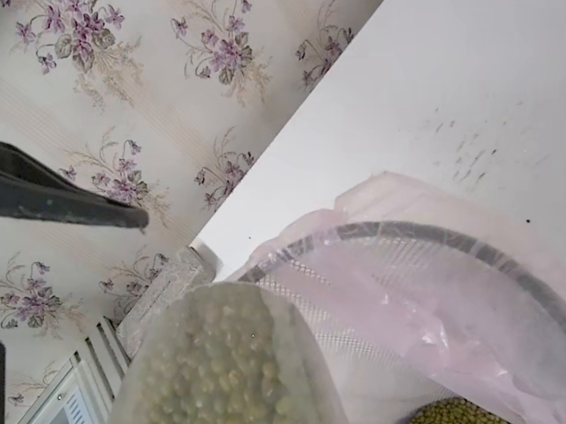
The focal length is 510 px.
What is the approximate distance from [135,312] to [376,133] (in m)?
0.398

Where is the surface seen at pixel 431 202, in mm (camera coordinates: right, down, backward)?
(70, -3, -256)

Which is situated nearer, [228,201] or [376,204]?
[376,204]

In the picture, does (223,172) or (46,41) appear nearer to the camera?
(46,41)

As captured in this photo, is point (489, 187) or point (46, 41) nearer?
point (489, 187)

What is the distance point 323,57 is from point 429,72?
206 mm

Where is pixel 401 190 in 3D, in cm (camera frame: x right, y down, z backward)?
(5.8, -0.8, -26.8)

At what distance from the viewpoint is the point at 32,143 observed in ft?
2.042

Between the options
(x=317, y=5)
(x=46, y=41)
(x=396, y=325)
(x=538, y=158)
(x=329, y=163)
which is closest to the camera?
(x=396, y=325)

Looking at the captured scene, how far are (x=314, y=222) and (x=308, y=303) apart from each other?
2.04 inches

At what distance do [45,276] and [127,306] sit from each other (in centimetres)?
14.4

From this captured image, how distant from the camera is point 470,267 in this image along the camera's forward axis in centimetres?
23.7

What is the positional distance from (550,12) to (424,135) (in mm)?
173

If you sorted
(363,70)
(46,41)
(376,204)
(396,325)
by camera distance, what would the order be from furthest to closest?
(363,70) > (46,41) > (396,325) > (376,204)

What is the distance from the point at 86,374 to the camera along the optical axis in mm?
742

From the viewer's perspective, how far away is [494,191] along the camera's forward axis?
551mm

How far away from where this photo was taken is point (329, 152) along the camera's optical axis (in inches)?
27.37

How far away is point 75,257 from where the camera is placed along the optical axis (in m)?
0.711

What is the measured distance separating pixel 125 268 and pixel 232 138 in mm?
249

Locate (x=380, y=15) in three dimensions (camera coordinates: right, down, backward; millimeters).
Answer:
(130, -248, -770)

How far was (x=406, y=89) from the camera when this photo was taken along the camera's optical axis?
68.0 cm

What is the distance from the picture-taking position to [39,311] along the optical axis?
2.329 ft

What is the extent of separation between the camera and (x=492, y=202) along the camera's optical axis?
0.546m
